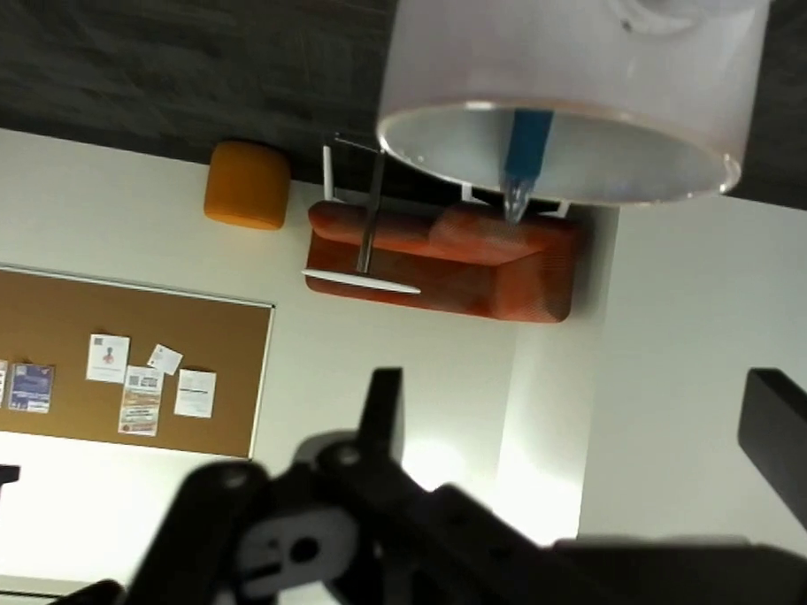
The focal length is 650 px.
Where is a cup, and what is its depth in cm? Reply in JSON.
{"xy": [585, 62], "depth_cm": 12.5}
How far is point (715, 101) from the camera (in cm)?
14.0
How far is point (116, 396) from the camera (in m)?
4.526
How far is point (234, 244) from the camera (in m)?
4.486
